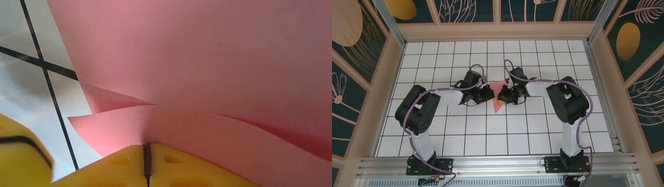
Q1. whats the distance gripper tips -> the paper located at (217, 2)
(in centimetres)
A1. 5.8 centimetres

